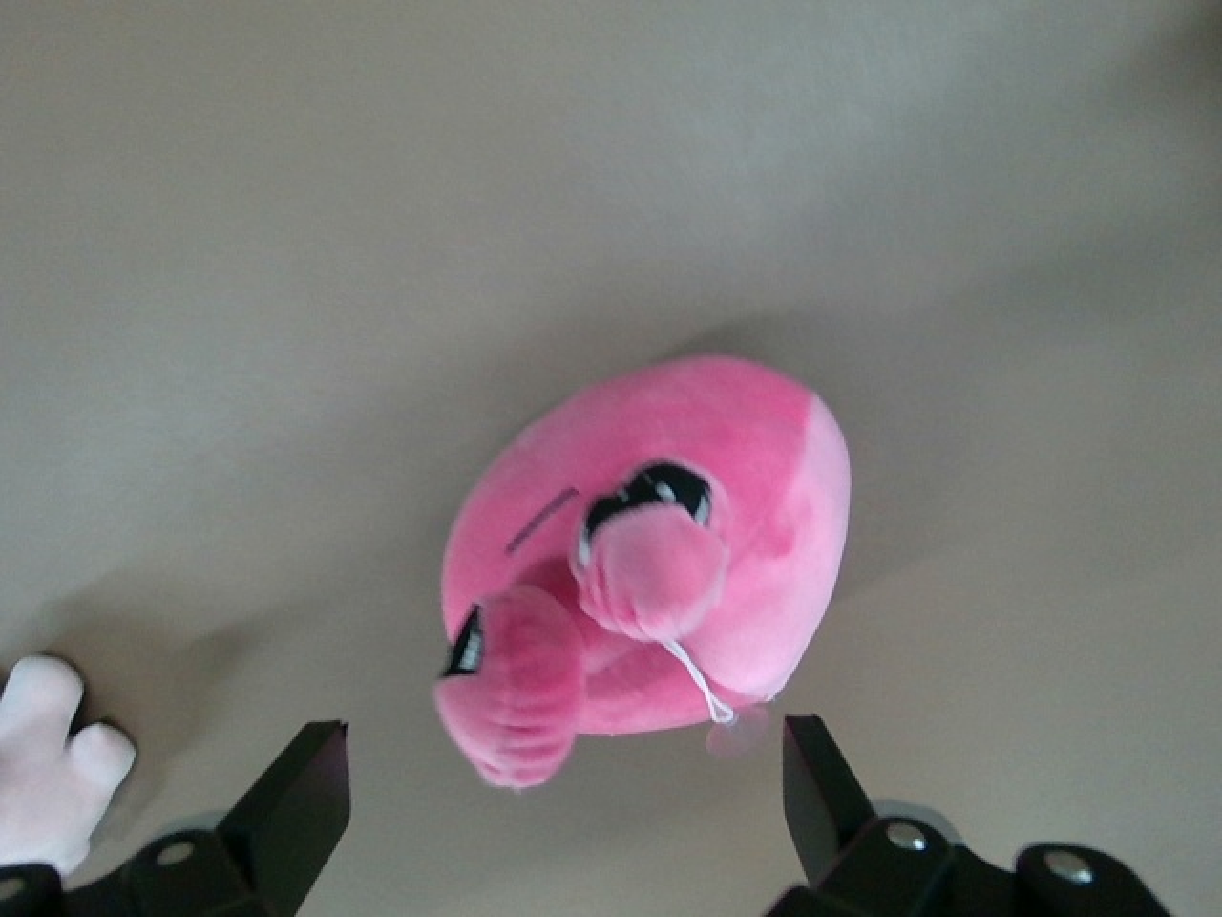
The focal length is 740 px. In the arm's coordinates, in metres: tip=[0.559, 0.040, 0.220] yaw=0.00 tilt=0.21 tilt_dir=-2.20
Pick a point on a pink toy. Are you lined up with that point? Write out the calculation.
Pink toy: pixel (642, 554)
Going straight down, the gripper lands at: (595, 629)
Offset right in the image ≈ 0.013 m
Offset up in the image ≈ 0.025 m
Image right, in the arm's axes = (cos(yaw), sin(yaw)) = (cos(0.00), sin(0.00)) = (1.000, 0.000)
Image up, in the arm's axes = (-sin(yaw), cos(yaw)) = (0.000, 1.000)
Move = offset right × image right + offset up × image up = 0.013 × (1.000, 0.000) + 0.025 × (0.000, 1.000) = (0.013, 0.025) m
Target = tip + move = (0.559, 0.040) + (0.013, 0.025) = (0.572, 0.065) m
Length of the move = √(0.013² + 0.025²) = 0.028 m
Lined up (within 0.02 m)? 0.028 ≥ 0.02, so no
